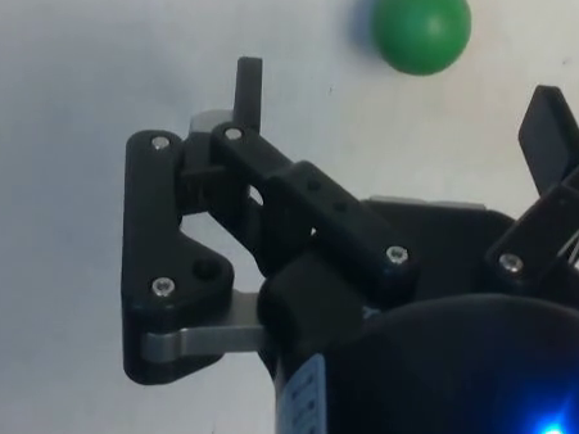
From where the picture was taken, the ball @ (421,21) is about 12.6 inches away.
Between the point at (479,410) and the point at (85,380), the object deeper in the scene is the point at (85,380).
Compared with the point at (467,73), the point at (144,408) is farther from the lens by 5.1 inches.
The depth at the point at (73,369) is 18.9 inches.
The additional distance from the camera to the point at (68,374), beyond the point at (103,221), is 2.6 inches.
In the real scene, the ball @ (421,21) and the point at (68,374) are separated by 12.0 inches, point to point.
The distance from the point at (103,221) to the point at (467,73) is 8.0 inches.
